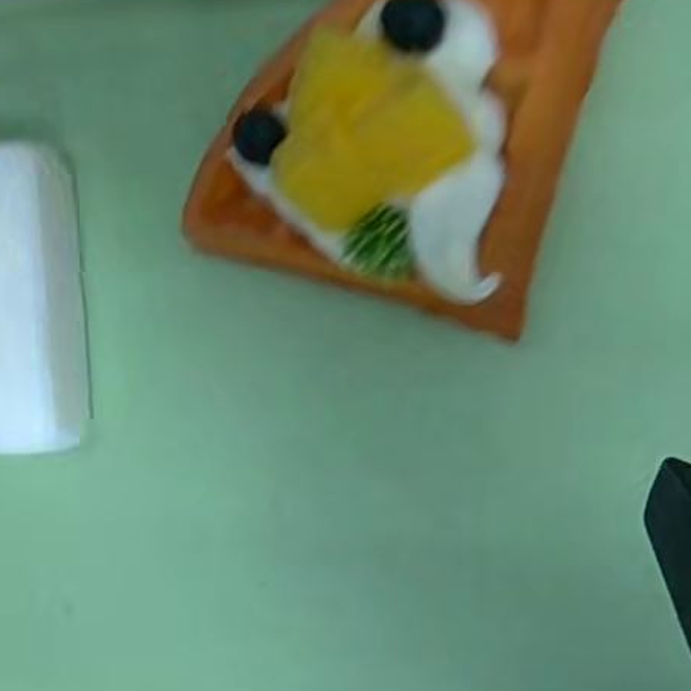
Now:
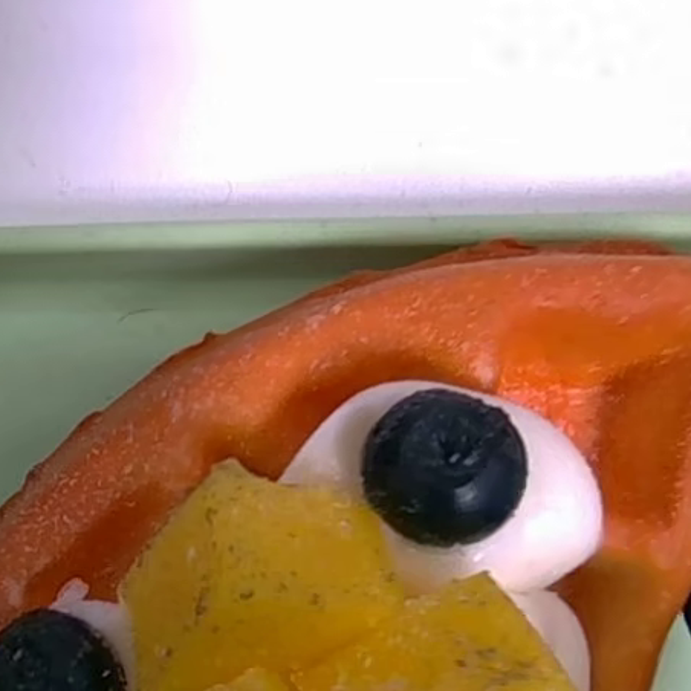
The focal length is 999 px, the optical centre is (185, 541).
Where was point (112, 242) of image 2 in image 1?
out of view
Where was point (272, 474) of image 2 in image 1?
[368, 52]
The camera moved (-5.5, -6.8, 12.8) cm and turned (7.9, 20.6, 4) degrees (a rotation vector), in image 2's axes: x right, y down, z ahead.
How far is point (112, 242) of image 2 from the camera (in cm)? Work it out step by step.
Match in image 1: out of view, so can't triangulate
Depth by eye ≈ 12.8 cm
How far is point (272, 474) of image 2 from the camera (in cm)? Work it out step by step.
Match in image 1: (368, 52)
Lens distortion: small
Corrected for the turn = (368, 52) rotated by (-7.9, -20.6, -4) degrees = (-24, 213)
Disparity in x = -24 − 272 = -296 px
Pixels from centre = -24 − 185 = -209 px
Depth = (focal length × move right − pixels from centre × move ahead) ÷ disparity = (999 × (-5.5) − (-209) × 12.8) ÷ (-296) = (-5494.5 − (-2675.2)) ÷ (-296) = -2819.3 ÷ (-296) = 9.5 cm
